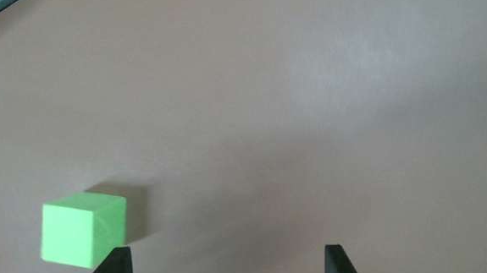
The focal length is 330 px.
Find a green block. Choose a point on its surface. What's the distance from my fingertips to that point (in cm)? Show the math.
Where the fingertips would meet: pixel (229, 249), depth ≈ 16.4 cm
Green block: pixel (84, 227), depth ≈ 33.8 cm
Forward = object depth - fingertip depth = 33.8 - 16.4 = 17.4 cm
Right of the fingertips ≈ -16.2 cm
Down from the fingertips ≈ 4.1 cm
Total distance = sqrt(forward^2 + right^2 + down^2) = sqrt(17.4^2 + (-16.2)^2 + 4.1^2) = 24.1 cm
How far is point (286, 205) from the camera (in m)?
0.363
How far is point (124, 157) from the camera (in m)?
0.392
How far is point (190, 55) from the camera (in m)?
0.373
